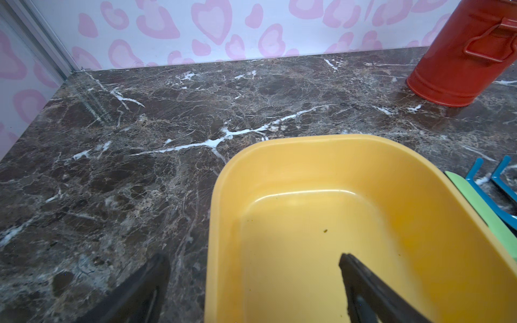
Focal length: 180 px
Is it a move to the right to line the TCP up with the red cup? Reply YES or NO.
YES

What is the depth value of the red cup, in centimetres? Digits only.
22.6

Which way, up or down in its own camera frame, should the end effector shift to point directly at the red cup?
up

